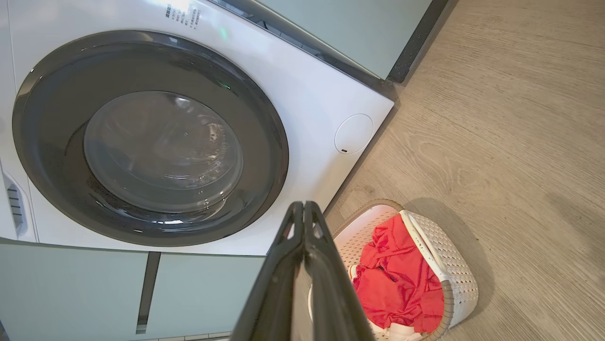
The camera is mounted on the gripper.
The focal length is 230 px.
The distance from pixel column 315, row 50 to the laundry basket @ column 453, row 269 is 46.2 cm.
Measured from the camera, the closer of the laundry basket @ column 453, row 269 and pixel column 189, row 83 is the laundry basket @ column 453, row 269.
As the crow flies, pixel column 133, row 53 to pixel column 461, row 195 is 61.9 cm.
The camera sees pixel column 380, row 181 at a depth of 61.9 cm.
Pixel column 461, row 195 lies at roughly 44.1 cm from the camera.
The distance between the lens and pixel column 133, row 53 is 35.3 cm.
